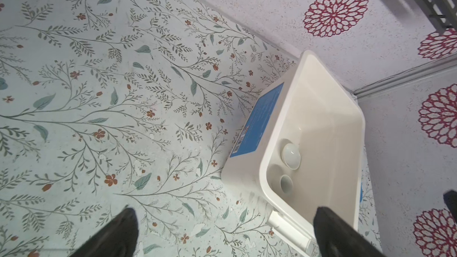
Measured along the approach axis, the fingertips are short of the blue label by 30.1 centimetres.
Compared with the jaws, the blue label is off to the right.
